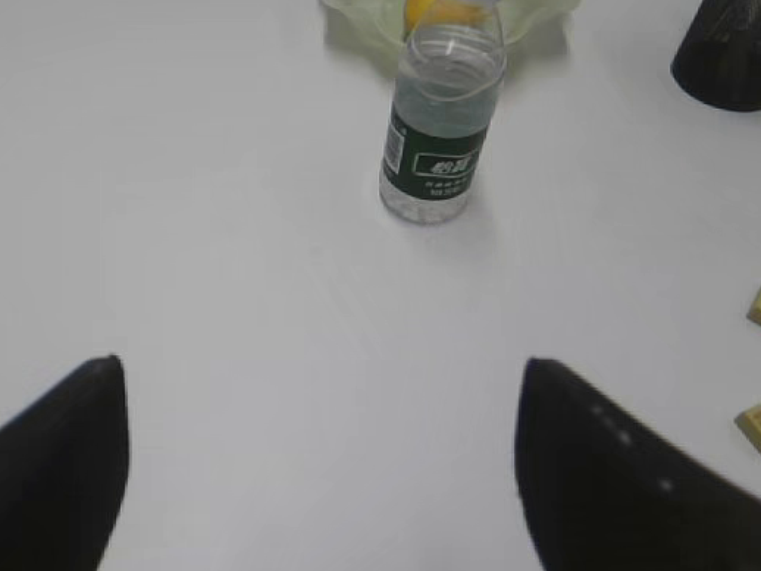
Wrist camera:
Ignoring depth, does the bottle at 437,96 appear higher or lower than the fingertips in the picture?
Higher
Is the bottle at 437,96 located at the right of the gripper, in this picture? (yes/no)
Yes
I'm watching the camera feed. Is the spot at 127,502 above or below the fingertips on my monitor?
Below
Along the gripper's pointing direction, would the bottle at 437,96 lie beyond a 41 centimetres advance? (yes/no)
No
